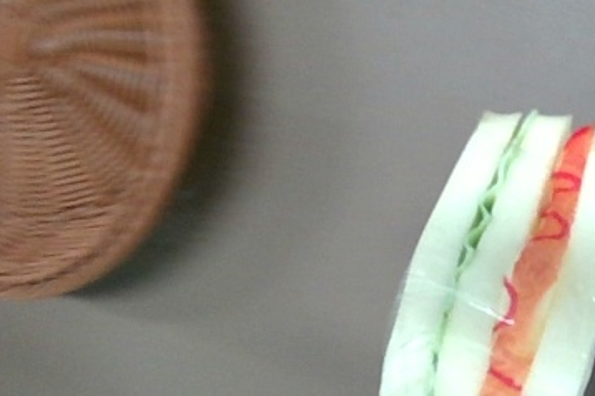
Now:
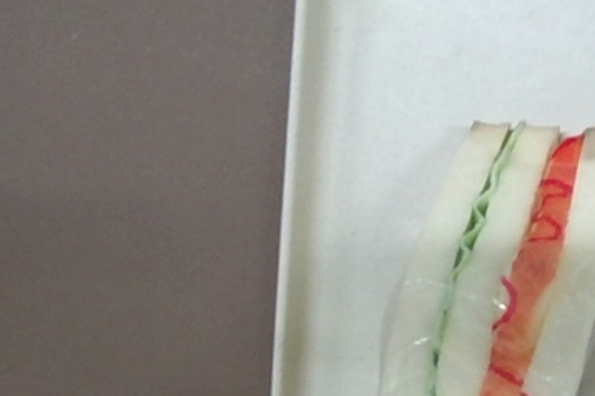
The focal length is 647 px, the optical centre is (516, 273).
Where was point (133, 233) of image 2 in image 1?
hidden
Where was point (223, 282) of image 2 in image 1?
out of view
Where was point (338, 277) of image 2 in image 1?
out of view
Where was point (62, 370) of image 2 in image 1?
hidden
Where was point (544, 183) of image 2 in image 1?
moved
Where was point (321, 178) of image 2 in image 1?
out of view
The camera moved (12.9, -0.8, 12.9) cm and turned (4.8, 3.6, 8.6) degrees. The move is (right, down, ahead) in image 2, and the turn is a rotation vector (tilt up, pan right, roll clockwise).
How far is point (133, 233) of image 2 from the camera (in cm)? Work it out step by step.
Match in image 1: hidden, so can't triangulate
Estimated depth ≈ 22.4 cm
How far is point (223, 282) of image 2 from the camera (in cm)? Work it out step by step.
Match in image 1: out of view, so can't triangulate
Estimated depth ≈ 22.4 cm
